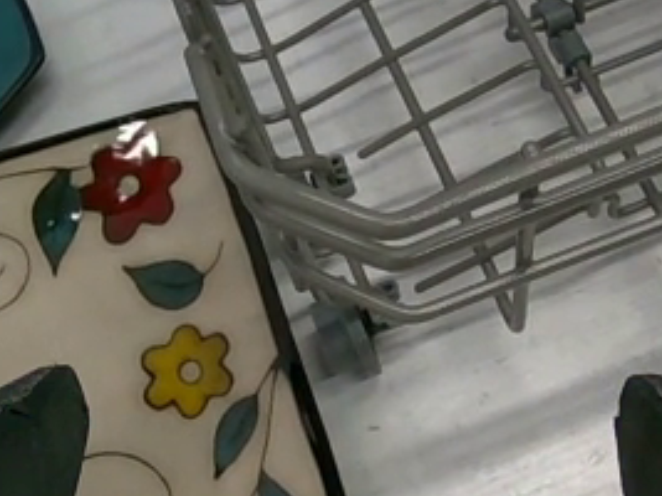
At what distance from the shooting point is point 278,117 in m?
0.390

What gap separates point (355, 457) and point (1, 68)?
218 mm

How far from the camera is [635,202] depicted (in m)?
0.345

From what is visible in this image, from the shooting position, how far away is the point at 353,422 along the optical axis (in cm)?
34.0

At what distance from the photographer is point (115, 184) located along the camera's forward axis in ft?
1.250

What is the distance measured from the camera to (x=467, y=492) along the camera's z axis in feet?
1.060

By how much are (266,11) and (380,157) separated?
0.289 ft

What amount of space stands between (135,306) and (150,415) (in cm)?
4.2

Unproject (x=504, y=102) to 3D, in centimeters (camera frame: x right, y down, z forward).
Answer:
(6.8, -5.6, 37.9)

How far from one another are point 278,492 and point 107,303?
0.317 feet

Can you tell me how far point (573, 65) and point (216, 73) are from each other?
0.175 m

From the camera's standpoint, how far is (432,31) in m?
0.394

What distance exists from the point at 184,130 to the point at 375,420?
0.450 feet

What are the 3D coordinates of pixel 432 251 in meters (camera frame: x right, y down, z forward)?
(0.022, 0.001, 0.208)

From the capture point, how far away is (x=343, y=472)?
33.3cm

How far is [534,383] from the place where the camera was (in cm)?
33.5

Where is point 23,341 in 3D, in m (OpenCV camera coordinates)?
(-0.111, 0.034, 0.358)

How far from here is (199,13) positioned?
0.765 ft
